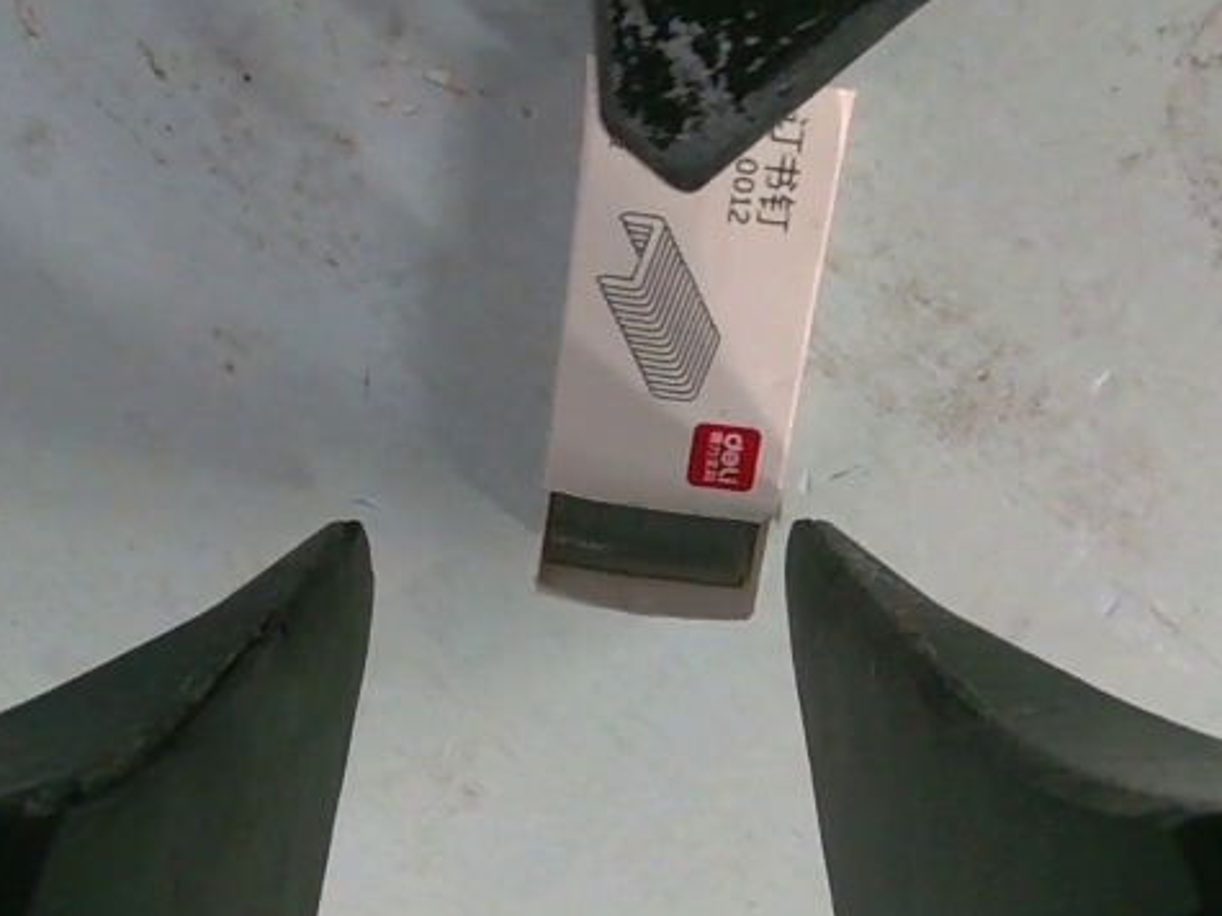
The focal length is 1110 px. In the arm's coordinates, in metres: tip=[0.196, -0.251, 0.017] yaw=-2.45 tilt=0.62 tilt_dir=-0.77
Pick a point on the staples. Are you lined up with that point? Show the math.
Staples: at (647, 544)
Spot straight below the gripper: (576, 540)
Gap right in the picture ≈ 0.009 m
Gap up in the picture ≈ 0.002 m
Picture right, in the arm's axes = (cos(yaw), sin(yaw)) = (cos(-2.45), sin(-2.45)) = (-0.770, -0.638)
Picture up, in the arm's axes = (-sin(yaw), cos(yaw)) = (0.638, -0.770)
Move = gap right * picture right + gap up * picture up = 0.009 * (-0.770, -0.638) + 0.002 * (0.638, -0.770) = (-0.006, -0.007) m
New position = tip + move = (0.196, -0.251) + (-0.006, -0.007) = (0.190, -0.258) m
Length of the move = sqrt((-0.006)^2 + (-0.007)^2) = 0.009 m
Lined up (within 0.02 m)? 0.009 < 0.02, so yes
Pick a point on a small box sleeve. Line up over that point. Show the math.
Small box sleeve: at (695, 302)
Spot straight below the gripper: (576, 540)
Gap right in the picture ≈ 0.015 m
Gap up in the picture ≈ 0.033 m
Picture right, in the arm's axes = (cos(yaw), sin(yaw)) = (cos(-2.45), sin(-2.45)) = (-0.770, -0.638)
Picture up, in the arm's axes = (-sin(yaw), cos(yaw)) = (0.638, -0.770)
Move = gap right * picture right + gap up * picture up = 0.015 * (-0.770, -0.638) + 0.033 * (0.638, -0.770) = (0.010, -0.035) m
New position = tip + move = (0.196, -0.251) + (0.010, -0.035) = (0.206, -0.286) m
Length of the move = sqrt(0.010^2 + (-0.035)^2) = 0.036 m
Lined up before moving (within 0.02 m)? 0.036 >= 0.02, so no
